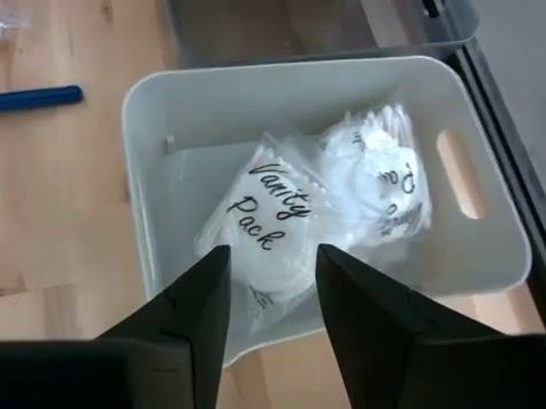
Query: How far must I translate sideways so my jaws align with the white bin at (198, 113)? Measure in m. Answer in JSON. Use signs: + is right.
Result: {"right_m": -0.038}
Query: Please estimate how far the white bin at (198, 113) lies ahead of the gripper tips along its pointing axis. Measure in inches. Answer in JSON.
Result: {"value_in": 4.8}
